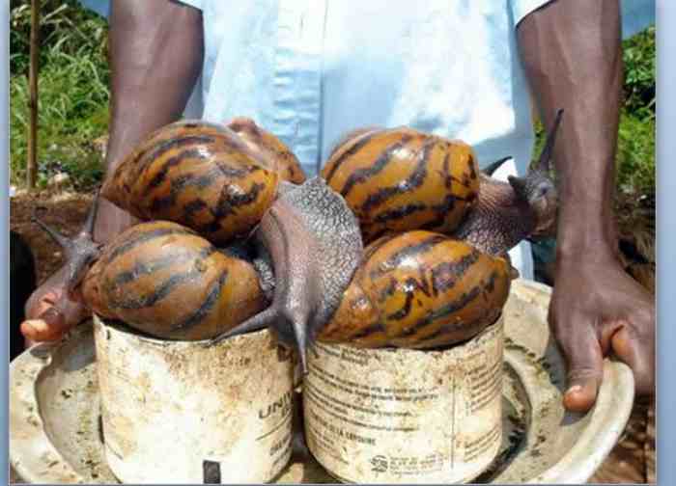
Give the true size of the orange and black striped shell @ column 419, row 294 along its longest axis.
148 mm.

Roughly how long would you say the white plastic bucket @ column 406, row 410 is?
153 mm.

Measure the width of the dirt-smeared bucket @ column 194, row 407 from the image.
149 mm.

